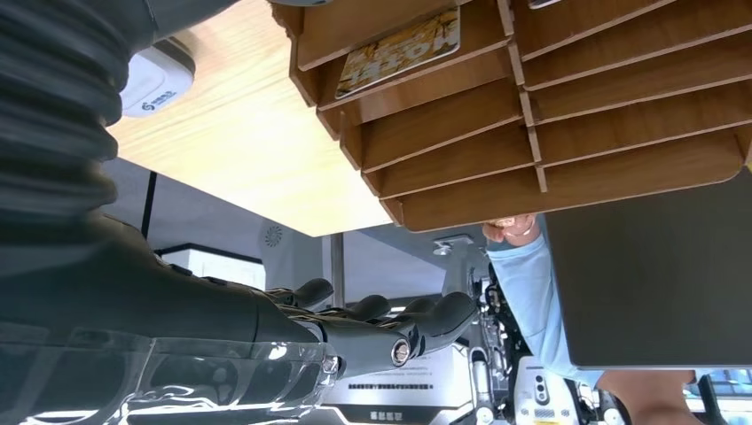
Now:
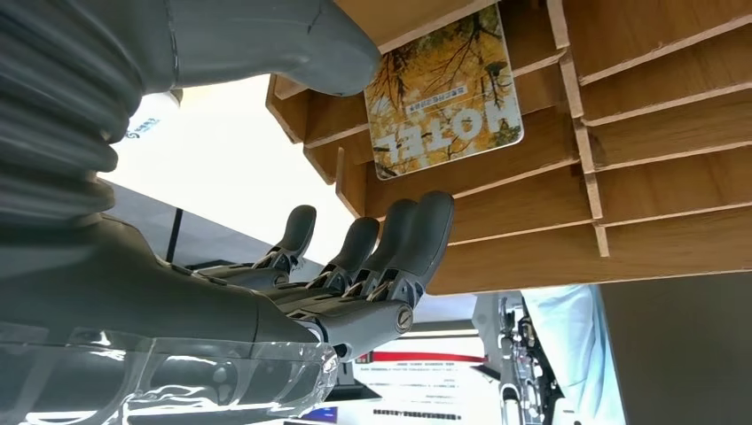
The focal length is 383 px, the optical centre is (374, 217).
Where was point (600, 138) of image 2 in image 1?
[537, 100]
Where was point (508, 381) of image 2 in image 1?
[476, 344]
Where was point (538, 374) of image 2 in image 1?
[504, 338]
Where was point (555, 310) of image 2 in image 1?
[519, 269]
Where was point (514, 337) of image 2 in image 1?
[482, 308]
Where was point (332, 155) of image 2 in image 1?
[337, 117]
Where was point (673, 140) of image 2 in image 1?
[585, 100]
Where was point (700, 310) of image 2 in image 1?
[616, 236]
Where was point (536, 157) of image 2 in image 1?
[491, 115]
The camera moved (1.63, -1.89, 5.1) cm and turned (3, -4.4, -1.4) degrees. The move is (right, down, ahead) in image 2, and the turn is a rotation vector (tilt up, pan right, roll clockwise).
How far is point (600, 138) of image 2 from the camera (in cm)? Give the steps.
In image 1: (537, 100)
Lens distortion: small
With the camera's turn undone = (537, 100) rotated by (-3, 4.4, 1.4) degrees = (573, 122)
Disparity in x = 573 − 600 = -27 px
Pixels from centre = 573 − 374 = 199 px
Depth = (focal length × move right − pixels from centre × move ahead) / disparity = (383 × 1.63 − 199 × 5.1) / (-27) = (624.29 − 1014.9) / (-27) = -390.61 / (-27) = 14.5 cm
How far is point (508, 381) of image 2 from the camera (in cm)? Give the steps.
In image 1: (476, 344)
Lens distortion: small
With the camera's turn undone = (476, 344) rotated by (-3, 4.4, 1.4) degrees = (507, 373)
Disparity in y = 373 − 381 = -8 px, too small to triangulate
Depth by eye ≈ 196.8 cm
